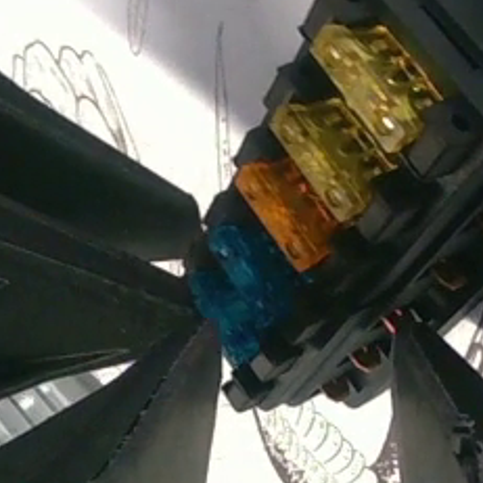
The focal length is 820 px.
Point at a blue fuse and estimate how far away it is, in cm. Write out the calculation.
Pixel: (218, 302)
Opposite edges: (202, 268), (253, 357)
Size in pixels = sqrt((253 - 202)**2 + (357 - 268)**2) = 103 px
True size ~ 1.9 cm
Distance from the camera = focal length * true size / size in pixels = 820 * 1.9 / 103 = 15.1 cm
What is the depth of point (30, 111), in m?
0.153
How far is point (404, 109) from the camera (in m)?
0.109
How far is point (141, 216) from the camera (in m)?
0.167
